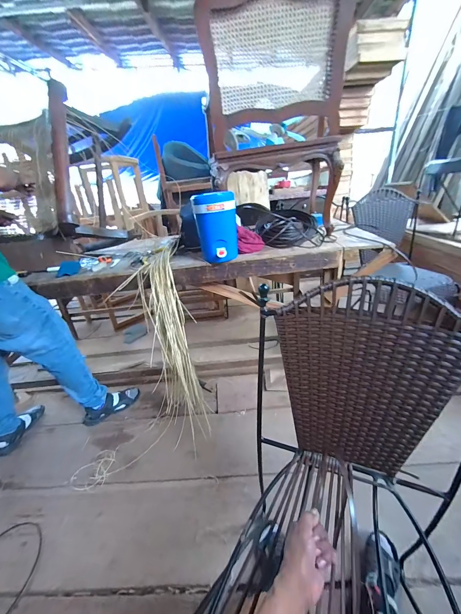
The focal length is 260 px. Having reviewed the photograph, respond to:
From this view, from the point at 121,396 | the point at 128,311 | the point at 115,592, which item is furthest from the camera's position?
the point at 128,311

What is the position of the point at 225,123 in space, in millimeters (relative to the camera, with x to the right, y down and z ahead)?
(-22, -753, 1072)

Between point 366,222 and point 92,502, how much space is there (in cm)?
193.0

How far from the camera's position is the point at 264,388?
1422 millimetres

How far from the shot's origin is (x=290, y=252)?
1092mm

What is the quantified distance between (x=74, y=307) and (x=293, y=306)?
254.9cm

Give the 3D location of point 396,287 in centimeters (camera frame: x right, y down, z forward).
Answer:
(30.2, -3.5, 47.6)

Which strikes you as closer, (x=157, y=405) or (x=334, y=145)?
(x=334, y=145)

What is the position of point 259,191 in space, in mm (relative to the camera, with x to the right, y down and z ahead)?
(268, -1066, 2417)

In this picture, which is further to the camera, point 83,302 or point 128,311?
point 83,302

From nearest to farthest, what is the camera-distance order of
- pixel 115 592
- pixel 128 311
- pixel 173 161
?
pixel 115 592
pixel 128 311
pixel 173 161

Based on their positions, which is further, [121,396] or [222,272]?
[121,396]

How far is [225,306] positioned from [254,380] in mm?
860

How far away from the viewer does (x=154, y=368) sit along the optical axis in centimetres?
151.1

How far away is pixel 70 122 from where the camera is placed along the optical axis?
121.3 centimetres

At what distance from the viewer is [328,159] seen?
3.720 feet

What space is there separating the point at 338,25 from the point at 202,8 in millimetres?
470

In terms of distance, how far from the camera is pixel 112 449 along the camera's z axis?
3.885ft

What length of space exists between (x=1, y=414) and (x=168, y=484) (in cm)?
91.6

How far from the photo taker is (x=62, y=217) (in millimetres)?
1124

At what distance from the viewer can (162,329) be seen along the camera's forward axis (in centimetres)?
108.5

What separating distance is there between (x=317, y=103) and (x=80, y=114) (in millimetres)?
1076

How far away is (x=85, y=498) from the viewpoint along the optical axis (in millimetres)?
1023
